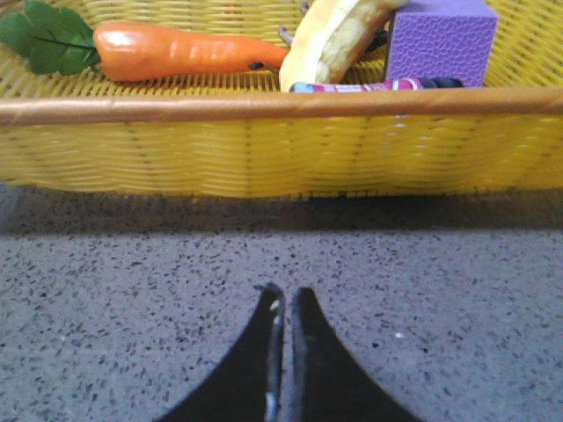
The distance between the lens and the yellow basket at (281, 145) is 17.5 centimetres.
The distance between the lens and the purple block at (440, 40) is 27.1 centimetres.
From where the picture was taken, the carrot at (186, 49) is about 30.3 centimetres away.
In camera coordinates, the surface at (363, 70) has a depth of 35.4 centimetres.
